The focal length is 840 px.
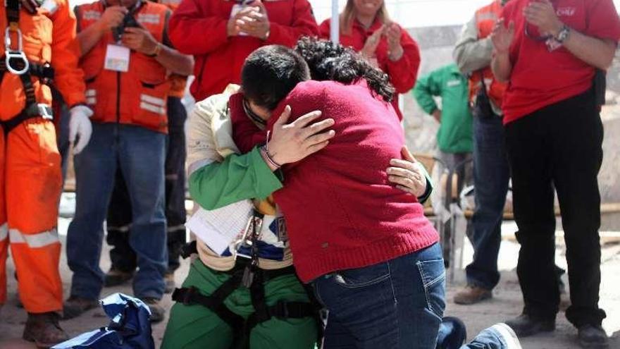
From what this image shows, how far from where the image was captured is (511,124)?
445cm

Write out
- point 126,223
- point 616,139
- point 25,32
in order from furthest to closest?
point 616,139
point 126,223
point 25,32

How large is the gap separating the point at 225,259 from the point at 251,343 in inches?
12.5

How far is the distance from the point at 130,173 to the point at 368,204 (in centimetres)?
236

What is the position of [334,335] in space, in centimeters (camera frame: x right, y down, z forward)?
(9, 59, 309)

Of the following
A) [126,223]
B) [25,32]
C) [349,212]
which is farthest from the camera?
[126,223]

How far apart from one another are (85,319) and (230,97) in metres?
2.07

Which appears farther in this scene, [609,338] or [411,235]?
[609,338]

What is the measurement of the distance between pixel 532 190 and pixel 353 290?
6.19ft

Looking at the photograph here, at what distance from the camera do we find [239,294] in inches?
121

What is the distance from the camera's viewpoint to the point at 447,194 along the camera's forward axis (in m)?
6.16

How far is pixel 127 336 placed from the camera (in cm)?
307

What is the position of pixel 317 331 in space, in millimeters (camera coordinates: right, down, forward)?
(28, 584, 3152)

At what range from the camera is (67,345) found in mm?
2945

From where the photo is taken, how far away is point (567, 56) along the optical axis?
4223mm

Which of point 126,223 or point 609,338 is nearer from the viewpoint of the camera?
point 609,338

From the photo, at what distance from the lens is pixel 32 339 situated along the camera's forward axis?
4055 millimetres

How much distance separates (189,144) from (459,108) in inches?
188

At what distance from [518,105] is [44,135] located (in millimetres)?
2390

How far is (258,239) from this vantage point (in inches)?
122

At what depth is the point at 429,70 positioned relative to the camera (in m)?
8.89

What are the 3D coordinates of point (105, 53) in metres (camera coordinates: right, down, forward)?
(-1.15, -0.68, 4.73)

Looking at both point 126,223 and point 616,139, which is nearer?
point 126,223
